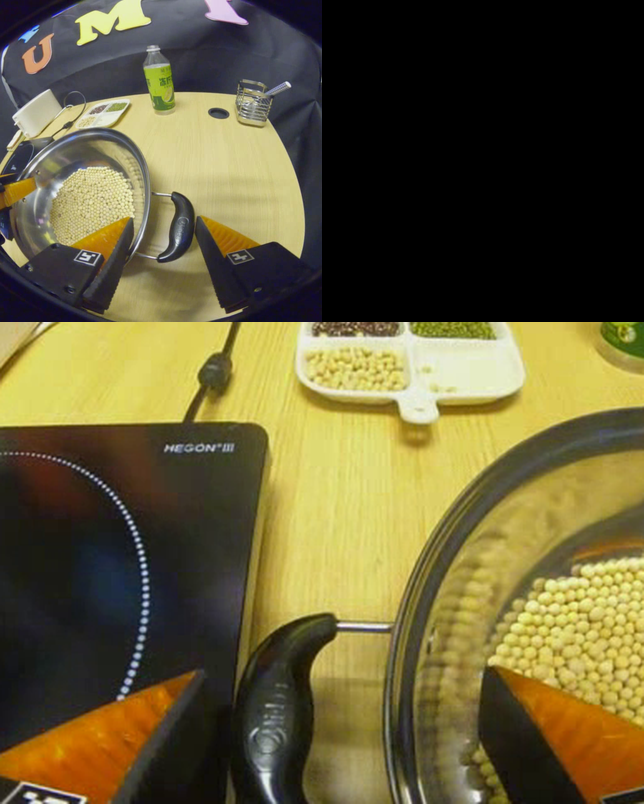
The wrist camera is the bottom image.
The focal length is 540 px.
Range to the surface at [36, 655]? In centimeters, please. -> about 17.2 cm
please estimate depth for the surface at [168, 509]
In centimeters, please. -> about 21.3 cm
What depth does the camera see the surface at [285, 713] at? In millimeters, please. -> about 135 mm
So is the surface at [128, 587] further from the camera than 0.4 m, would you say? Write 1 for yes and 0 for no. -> 0
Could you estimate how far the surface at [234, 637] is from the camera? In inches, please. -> about 7.1 in
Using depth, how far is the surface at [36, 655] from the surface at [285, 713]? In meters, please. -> about 0.101 m
